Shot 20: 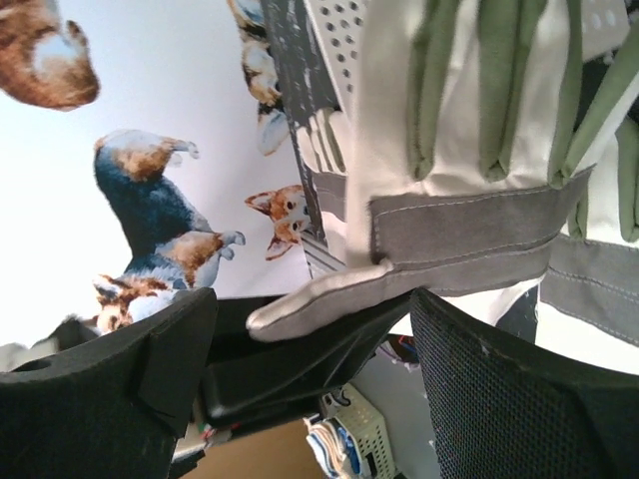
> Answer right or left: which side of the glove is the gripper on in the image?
left
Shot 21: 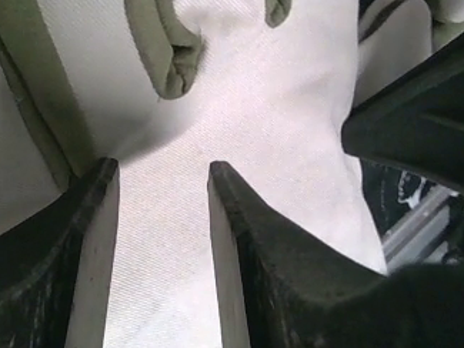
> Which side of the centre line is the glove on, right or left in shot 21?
left
